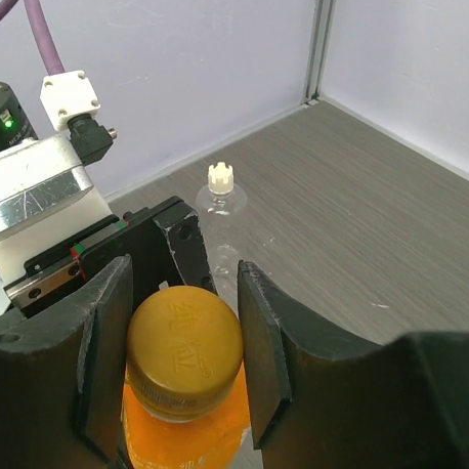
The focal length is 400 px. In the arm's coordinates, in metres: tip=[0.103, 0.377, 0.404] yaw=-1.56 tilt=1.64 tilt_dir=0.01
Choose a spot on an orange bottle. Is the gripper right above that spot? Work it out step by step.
Orange bottle: pixel (186, 412)
Going straight down, the gripper lands: below the image
Gap right in the image ≈ 0.000 m
Gap up in the image ≈ -0.050 m (measured in the arm's xy plane; from this camera angle, the point appears above the landing spot)
Image right, in the arm's axes = (cos(yaw), sin(yaw)) = (cos(-1.56), sin(-1.56)) = (0.011, -1.000)
Image up, in the arm's axes = (-sin(yaw), cos(yaw)) = (1.000, 0.011)
Move = gap right × image right + gap up × image up = 0.000 × (0.011, -1.000) + (-0.050) × (1.000, 0.011) = (-0.050, -0.001) m
Goal = tip + move = (0.103, 0.377) + (-0.050, -0.001) = (0.053, 0.376) m
Length of the move = √((-0.050)² + (-0.001)²) = 0.050 m
Lined up (within 0.02 m)? 0.050 ≥ 0.02, so no
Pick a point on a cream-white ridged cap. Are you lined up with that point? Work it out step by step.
Cream-white ridged cap: pixel (220, 174)
Going straight down, the gripper lands: below the image
Gap right in the image ≈ 0.016 m
Gap up in the image ≈ 0.293 m
Image right, in the arm's axes = (cos(yaw), sin(yaw)) = (cos(-1.56), sin(-1.56)) = (0.011, -1.000)
Image up, in the arm's axes = (-sin(yaw), cos(yaw)) = (1.000, 0.011)
Move = gap right × image right + gap up × image up = 0.016 × (0.011, -1.000) + 0.293 × (1.000, 0.011) = (0.293, -0.013) m
Goal = tip + move = (0.103, 0.377) + (0.293, -0.013) = (0.396, 0.364) m
Length of the move = √(0.293² + (-0.013)²) = 0.293 m
Lined up (within 0.02 m)? 0.293 ≥ 0.02, so no
